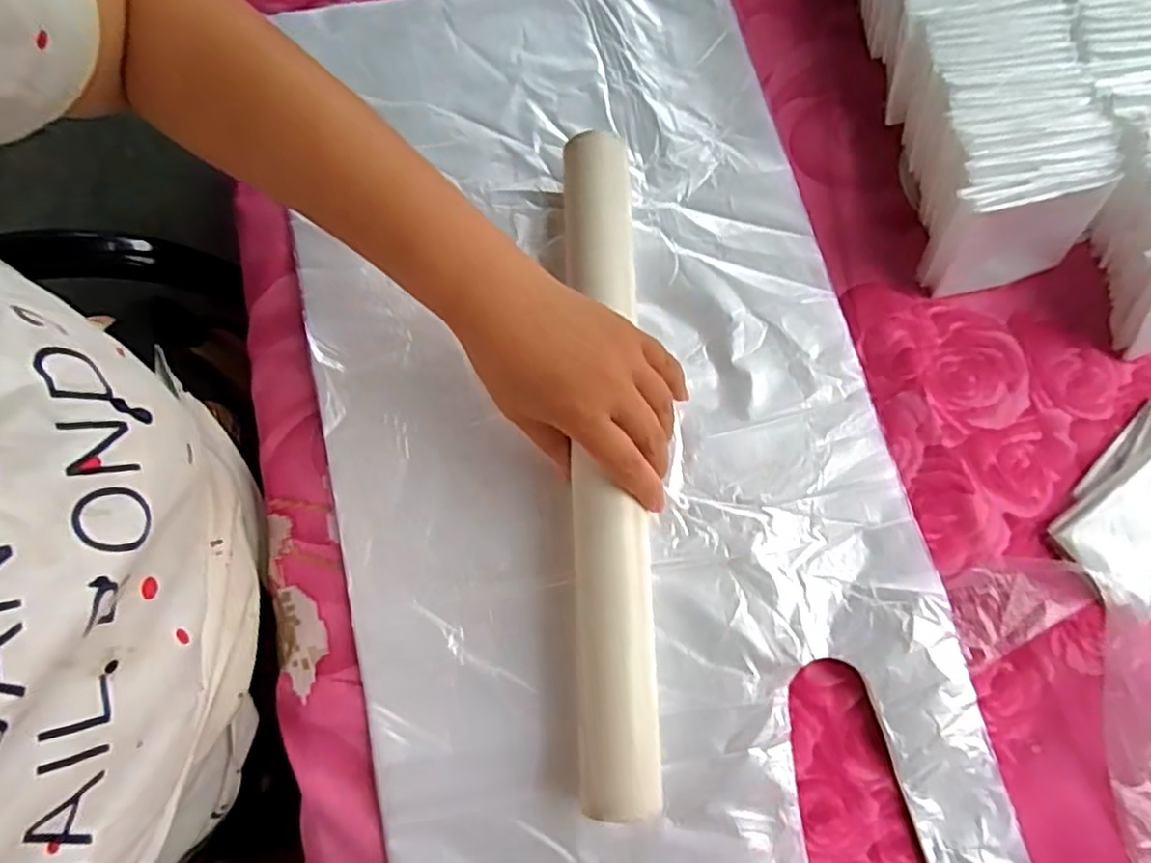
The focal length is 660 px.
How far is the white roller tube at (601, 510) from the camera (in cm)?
35.5
